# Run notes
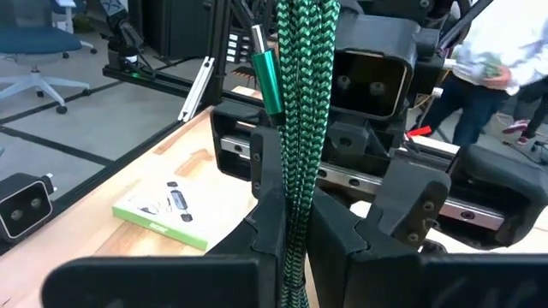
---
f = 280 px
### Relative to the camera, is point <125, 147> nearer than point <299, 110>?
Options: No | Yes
No

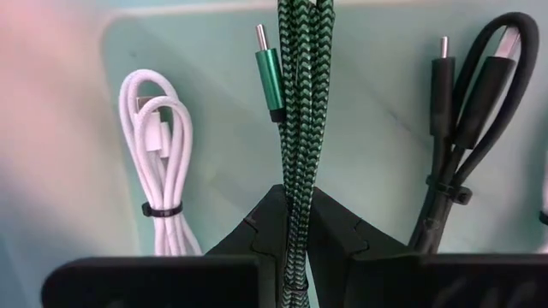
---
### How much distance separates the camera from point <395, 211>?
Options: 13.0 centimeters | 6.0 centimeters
13.0 centimeters

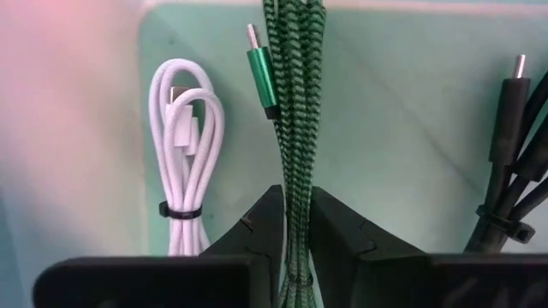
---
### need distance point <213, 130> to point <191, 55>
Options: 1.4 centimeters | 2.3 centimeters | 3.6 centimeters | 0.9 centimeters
3.6 centimeters

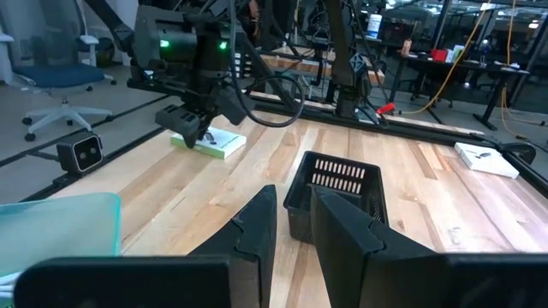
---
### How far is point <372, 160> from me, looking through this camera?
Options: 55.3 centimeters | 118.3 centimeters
55.3 centimeters

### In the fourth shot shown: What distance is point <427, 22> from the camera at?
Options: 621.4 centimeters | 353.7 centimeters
353.7 centimeters

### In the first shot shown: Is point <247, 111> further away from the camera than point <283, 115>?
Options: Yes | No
Yes

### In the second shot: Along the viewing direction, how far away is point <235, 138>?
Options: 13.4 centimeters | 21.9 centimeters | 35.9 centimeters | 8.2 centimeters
13.4 centimeters

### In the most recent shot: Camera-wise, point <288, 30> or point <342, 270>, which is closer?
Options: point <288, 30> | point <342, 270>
point <342, 270>

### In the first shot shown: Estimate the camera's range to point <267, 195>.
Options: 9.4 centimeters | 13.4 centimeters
9.4 centimeters

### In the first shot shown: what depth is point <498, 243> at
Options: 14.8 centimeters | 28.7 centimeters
14.8 centimeters

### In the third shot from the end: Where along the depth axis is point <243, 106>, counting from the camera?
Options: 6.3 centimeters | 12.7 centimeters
12.7 centimeters

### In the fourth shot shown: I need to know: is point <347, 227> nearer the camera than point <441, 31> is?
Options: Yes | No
Yes

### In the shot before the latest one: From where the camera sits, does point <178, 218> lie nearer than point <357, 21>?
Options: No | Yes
No

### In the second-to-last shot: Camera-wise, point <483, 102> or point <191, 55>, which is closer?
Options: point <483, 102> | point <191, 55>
point <483, 102>

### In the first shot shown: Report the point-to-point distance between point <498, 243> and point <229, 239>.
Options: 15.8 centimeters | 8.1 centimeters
15.8 centimeters

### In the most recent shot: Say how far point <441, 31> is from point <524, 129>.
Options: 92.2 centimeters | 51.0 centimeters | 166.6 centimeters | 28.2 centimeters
166.6 centimeters

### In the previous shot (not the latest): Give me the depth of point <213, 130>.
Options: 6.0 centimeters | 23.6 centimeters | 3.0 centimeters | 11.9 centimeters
11.9 centimeters

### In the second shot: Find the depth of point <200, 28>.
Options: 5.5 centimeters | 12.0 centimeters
12.0 centimeters

